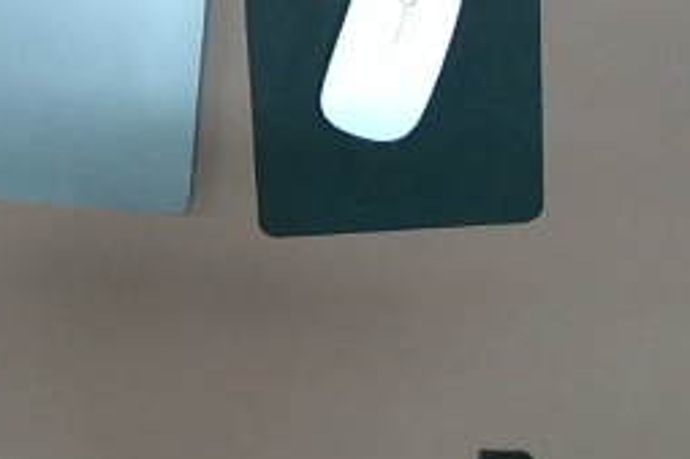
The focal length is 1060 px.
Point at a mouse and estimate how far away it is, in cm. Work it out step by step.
Location: (397, 31)
Edge pixels: (344, 23), (445, 56)
Size in pixels = √((445 - 344)² + (56 - 23)²) = 106 px
Actual size ≈ 5.9 cm
Distance from the camera = focal length × actual size / size in pixels = 1060 × 5.9 / 106 = 59.0 cm
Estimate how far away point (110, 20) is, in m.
0.577
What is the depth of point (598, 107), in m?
0.592
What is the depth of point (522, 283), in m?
0.610
